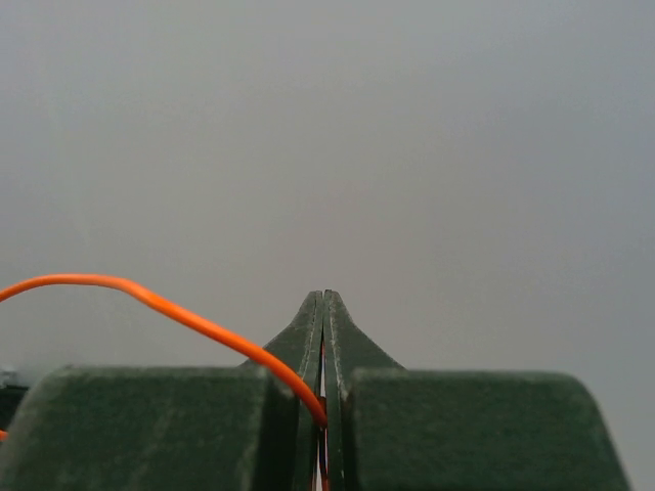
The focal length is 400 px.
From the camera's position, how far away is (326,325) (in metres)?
0.108

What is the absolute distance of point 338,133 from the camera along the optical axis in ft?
1.511

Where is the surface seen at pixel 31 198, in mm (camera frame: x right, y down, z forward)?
(-425, -73, 569)

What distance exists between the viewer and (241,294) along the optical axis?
0.561 metres

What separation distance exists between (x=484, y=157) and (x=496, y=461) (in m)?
0.454

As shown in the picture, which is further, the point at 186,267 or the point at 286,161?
the point at 186,267

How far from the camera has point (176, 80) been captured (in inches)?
18.62

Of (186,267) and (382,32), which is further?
(186,267)

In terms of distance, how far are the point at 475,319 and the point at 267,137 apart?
1.123 ft

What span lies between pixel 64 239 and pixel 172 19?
349mm

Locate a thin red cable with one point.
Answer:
(164, 303)

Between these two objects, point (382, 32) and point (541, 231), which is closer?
point (382, 32)

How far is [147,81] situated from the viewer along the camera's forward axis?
0.480 metres

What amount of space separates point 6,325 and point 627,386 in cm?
93.1

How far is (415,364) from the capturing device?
549 mm

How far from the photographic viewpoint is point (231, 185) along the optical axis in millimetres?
507

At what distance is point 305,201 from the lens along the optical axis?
0.496 m

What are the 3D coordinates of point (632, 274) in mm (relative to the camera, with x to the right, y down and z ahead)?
(346, 28, 451)
